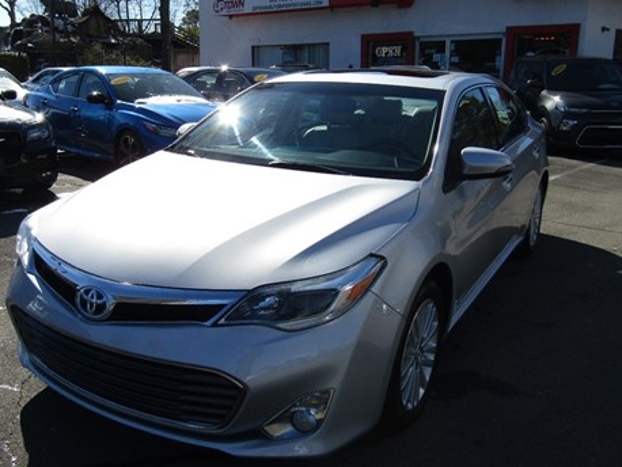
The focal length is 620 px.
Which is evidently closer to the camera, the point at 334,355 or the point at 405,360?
the point at 334,355

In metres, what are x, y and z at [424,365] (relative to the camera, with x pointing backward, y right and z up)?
(-3.01, 0.54, -0.63)

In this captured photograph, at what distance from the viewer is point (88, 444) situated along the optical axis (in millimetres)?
2681

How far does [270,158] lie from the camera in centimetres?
347

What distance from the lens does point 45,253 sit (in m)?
2.63

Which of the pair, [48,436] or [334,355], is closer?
[334,355]

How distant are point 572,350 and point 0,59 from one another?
35.9 metres

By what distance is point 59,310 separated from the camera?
8.02ft

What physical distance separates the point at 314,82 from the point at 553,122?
27.6 ft

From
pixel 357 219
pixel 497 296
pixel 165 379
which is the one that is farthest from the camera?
pixel 497 296

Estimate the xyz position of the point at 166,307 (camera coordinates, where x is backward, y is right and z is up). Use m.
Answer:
(-2.25, -0.53, -0.27)

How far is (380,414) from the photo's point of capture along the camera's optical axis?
260 cm

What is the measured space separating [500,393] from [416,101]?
1.67 m

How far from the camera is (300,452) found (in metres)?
2.27

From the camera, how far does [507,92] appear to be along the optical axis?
5.17 metres

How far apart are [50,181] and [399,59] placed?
1362 cm

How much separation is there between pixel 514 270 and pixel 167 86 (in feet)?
19.2

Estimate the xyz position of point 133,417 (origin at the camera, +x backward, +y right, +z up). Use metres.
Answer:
(-2.37, -0.68, -0.70)

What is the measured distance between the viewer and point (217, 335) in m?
2.19

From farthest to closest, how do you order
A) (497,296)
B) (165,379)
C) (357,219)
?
(497,296) > (357,219) > (165,379)

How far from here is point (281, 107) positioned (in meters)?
3.90

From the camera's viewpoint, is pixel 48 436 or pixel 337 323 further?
pixel 48 436

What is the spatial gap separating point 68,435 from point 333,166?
183 cm
